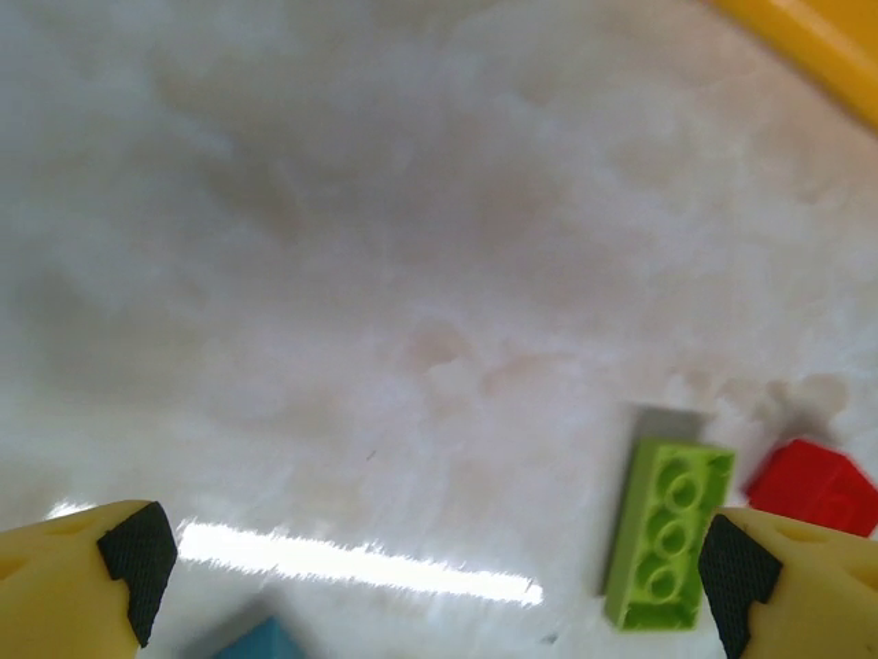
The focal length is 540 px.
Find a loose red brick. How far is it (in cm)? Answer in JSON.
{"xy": [812, 486], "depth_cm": 17.9}
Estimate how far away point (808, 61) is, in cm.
15.9
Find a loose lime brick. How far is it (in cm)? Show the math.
Pixel: (668, 533)
Edges: (647, 630), (686, 440)
Apparent size = √((686 - 647)² + (630 - 440)²) = 194 px
Actual size ≈ 6.5 cm
Depth = focal length × actual size / apparent size = 540 × 6.5 / 194 = 18.1 cm
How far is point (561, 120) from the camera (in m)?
0.160
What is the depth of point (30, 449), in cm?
13.4
